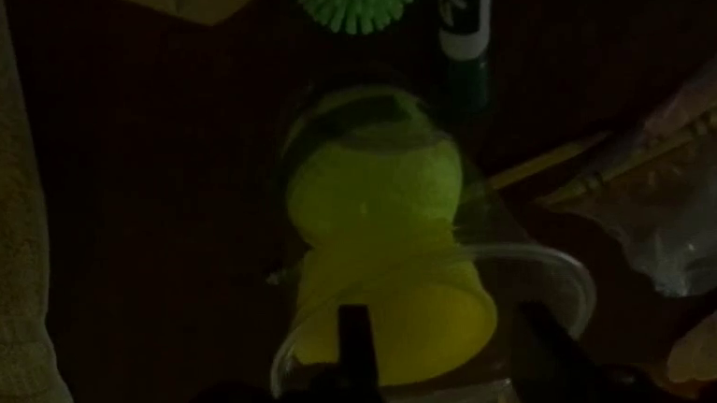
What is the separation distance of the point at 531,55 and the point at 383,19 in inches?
3.35

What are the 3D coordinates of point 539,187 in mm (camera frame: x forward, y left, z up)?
(333, -86, 6)

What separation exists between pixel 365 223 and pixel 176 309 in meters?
0.160

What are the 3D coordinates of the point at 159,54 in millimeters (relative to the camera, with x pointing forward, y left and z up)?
(222, 64, 47)

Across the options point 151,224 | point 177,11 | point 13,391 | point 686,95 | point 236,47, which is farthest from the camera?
point 13,391

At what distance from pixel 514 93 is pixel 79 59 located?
0.535 feet

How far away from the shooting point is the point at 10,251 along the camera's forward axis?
25.8 cm

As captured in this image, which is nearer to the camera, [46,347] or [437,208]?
[437,208]

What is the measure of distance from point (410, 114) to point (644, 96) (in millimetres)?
129

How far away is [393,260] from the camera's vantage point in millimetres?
188

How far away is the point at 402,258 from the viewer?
0.188 metres

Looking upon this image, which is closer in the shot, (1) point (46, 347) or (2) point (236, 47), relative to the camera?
(2) point (236, 47)

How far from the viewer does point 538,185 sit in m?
0.331

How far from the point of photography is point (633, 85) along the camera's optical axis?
0.296 metres

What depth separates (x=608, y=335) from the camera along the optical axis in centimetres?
48.8

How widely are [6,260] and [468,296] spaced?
0.181m

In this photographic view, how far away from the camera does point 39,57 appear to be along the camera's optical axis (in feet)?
0.690

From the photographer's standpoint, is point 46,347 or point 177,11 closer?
point 177,11

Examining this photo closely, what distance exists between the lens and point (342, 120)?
225 mm

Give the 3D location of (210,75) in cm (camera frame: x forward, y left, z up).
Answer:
(23.2, 5.0, 4.2)

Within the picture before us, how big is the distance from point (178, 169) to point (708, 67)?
0.222 meters

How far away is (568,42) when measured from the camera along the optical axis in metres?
0.268

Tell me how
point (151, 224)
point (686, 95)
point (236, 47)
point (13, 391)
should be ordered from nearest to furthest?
point (236, 47), point (151, 224), point (686, 95), point (13, 391)
